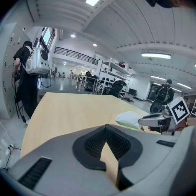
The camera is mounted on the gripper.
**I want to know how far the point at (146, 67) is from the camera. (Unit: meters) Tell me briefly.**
Roughly 2.9 m from the viewpoint.

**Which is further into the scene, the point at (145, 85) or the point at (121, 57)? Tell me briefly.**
My answer is the point at (145, 85).

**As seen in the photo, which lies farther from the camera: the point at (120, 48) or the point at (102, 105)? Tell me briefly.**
Farther: the point at (120, 48)

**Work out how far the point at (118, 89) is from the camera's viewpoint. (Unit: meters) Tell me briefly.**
The depth is 2.2 m.

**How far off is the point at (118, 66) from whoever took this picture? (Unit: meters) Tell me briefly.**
Estimated at 2.3 m.

